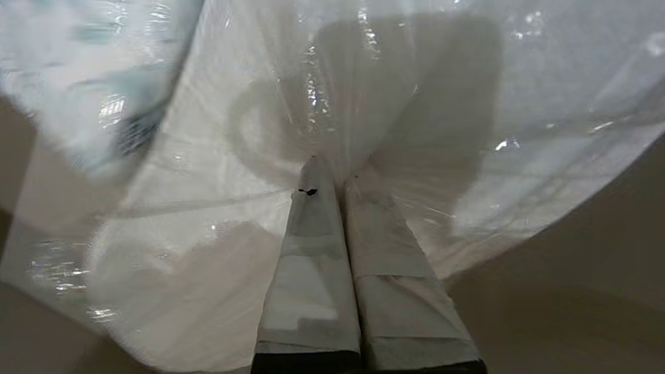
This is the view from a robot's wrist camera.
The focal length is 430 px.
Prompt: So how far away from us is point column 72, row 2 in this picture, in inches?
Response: 6.2 in

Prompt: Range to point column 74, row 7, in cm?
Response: 15.9 cm

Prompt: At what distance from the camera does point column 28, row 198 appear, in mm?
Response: 249 mm

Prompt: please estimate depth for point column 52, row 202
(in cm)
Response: 25.0 cm

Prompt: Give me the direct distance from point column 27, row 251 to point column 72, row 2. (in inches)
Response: 7.7 in

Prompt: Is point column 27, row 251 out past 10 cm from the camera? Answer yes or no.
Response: yes

